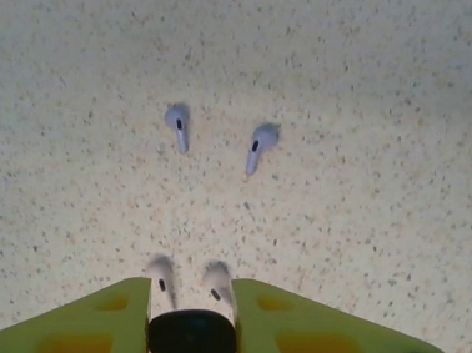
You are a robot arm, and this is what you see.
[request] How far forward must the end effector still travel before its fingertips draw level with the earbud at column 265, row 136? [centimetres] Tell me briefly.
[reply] 22 centimeters forward.
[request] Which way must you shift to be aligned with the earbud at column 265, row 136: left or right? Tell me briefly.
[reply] The answer is right.
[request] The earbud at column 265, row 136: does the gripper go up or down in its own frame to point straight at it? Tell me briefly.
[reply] You'd move down.
